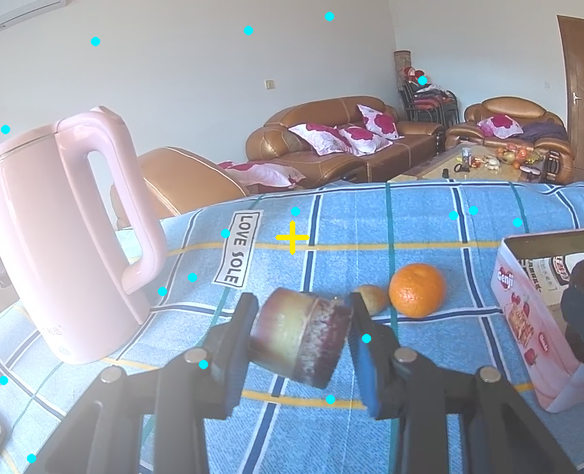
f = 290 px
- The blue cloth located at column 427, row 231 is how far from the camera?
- around 10.6 inches
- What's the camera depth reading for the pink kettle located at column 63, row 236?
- around 7.4 inches
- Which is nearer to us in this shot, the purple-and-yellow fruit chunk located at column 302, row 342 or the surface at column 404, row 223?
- the purple-and-yellow fruit chunk located at column 302, row 342
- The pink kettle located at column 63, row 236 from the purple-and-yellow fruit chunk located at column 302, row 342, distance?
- around 8.8 inches
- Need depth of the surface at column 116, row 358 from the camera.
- around 8.6 inches
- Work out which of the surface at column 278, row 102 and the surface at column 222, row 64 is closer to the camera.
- the surface at column 222, row 64
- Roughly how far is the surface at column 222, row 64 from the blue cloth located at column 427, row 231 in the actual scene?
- around 96.5 inches
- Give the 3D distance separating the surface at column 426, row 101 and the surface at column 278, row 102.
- around 80.4 inches
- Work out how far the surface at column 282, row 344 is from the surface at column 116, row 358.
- around 8.8 inches
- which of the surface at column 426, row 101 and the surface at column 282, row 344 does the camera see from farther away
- the surface at column 426, row 101
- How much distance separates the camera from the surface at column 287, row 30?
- around 94.3 inches
